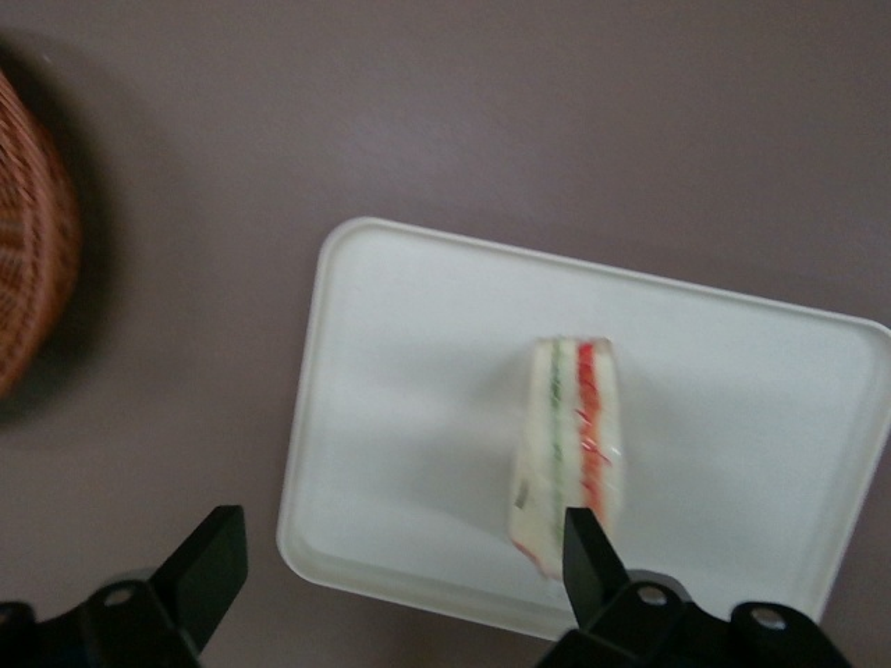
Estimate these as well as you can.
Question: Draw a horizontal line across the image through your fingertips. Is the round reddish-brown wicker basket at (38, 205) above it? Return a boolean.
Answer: true

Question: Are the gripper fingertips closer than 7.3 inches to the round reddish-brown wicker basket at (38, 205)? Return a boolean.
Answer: false

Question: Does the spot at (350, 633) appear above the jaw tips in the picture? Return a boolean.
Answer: false

